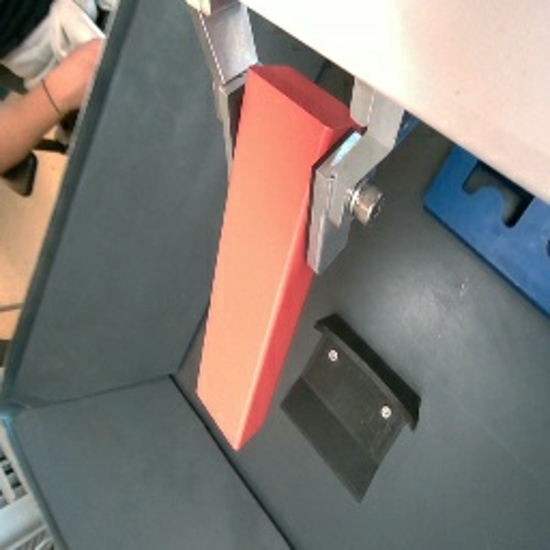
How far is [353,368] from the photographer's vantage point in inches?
15.72

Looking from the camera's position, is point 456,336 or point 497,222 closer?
point 497,222

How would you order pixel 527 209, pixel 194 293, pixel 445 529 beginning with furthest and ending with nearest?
pixel 194 293 > pixel 445 529 > pixel 527 209

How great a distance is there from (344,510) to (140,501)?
0.270m

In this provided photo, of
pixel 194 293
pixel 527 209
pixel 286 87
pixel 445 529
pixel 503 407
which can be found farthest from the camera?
pixel 194 293

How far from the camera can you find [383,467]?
15.44 inches

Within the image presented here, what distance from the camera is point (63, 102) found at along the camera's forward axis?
634mm

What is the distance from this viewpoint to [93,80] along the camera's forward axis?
378mm

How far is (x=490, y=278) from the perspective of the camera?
1.126 ft

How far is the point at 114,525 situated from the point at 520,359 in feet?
1.642

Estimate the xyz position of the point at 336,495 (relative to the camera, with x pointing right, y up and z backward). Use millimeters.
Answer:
(84, -207, -418)

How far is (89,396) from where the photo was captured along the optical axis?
0.509 metres

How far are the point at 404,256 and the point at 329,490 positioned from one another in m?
0.238

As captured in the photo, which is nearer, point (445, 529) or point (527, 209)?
point (527, 209)

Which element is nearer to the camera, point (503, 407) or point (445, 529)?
point (503, 407)

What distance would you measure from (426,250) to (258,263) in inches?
11.34

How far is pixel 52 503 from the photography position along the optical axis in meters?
0.441

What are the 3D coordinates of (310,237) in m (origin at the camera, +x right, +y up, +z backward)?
(0.016, 0.011, -0.128)

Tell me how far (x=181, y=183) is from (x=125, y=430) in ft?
0.933

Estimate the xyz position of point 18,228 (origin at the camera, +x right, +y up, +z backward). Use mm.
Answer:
(-1757, 243, -2327)

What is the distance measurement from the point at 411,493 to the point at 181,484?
298mm

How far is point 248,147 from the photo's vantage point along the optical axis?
0.131 metres

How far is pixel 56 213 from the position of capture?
42.1 cm
